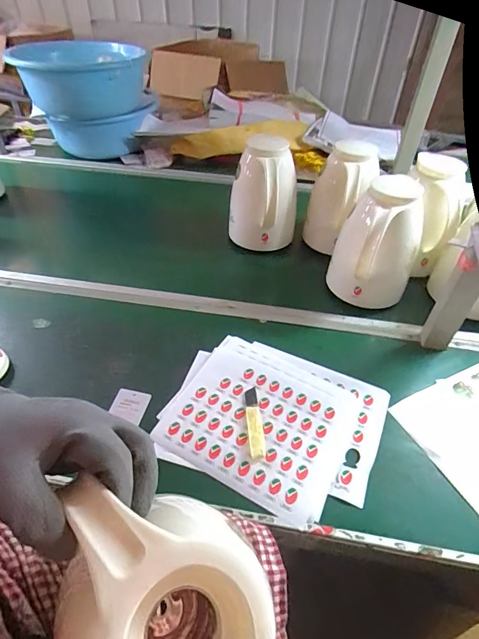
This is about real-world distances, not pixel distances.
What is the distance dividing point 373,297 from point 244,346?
0.841 feet

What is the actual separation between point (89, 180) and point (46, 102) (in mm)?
211

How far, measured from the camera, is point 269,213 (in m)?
0.746

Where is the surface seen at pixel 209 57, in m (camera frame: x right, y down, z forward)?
(-0.132, -1.139, 1.658)

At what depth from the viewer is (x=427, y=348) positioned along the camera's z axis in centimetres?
64.5

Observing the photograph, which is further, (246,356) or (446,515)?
(246,356)

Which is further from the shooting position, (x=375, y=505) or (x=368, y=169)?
(x=368, y=169)

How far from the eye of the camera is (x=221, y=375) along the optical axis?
58.1 centimetres

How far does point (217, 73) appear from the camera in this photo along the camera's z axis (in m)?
1.876

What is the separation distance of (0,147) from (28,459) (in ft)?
3.398

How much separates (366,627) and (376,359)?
14.63 inches

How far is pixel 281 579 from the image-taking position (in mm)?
398

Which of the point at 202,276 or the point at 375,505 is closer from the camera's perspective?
the point at 375,505

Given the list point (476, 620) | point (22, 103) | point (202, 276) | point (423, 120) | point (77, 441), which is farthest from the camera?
point (22, 103)

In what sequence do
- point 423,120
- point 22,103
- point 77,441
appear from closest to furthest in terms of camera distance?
point 77,441 → point 423,120 → point 22,103

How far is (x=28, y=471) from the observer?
0.706 feet

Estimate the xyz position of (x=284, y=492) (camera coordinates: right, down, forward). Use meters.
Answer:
(0.055, 0.213, 0.468)

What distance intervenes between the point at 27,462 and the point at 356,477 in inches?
15.71

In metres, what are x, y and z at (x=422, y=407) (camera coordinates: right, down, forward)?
(0.270, 0.130, 0.562)

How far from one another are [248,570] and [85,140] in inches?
39.80

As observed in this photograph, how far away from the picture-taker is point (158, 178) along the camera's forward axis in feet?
3.277

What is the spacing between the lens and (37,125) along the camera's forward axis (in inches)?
41.77

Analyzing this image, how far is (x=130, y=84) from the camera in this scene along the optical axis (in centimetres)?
86.9
